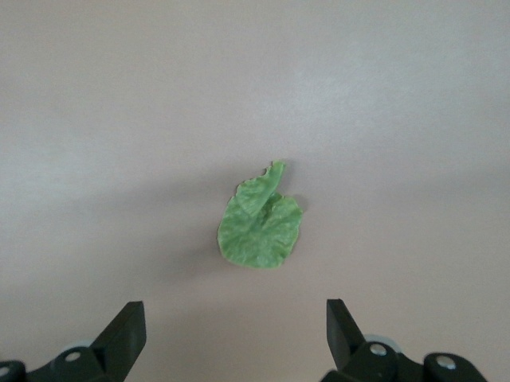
**Question:** aim check on the lettuce at pixel [261, 225], tolerance 5 cm
Return a boolean.
**Answer:** true

**Question:** What's the forward offset of the lettuce at pixel [261, 225] from the fingertips along the tool axis, in cm?
**Answer:** 23.4 cm

